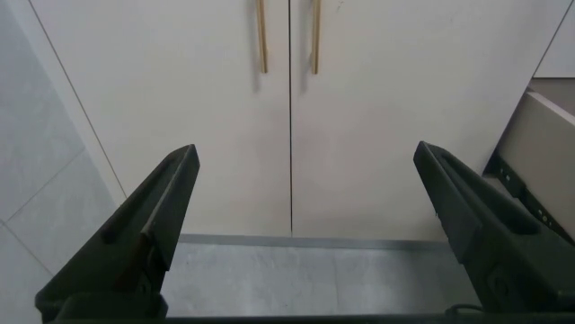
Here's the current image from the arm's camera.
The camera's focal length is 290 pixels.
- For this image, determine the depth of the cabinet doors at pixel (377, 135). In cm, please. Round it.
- 59 cm
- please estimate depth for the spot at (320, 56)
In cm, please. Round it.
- 49 cm
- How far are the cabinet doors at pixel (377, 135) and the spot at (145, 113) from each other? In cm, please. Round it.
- 47 cm
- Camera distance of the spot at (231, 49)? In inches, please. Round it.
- 19 in
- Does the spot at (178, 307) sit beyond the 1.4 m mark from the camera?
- No
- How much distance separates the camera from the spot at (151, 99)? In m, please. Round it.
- 0.55 m
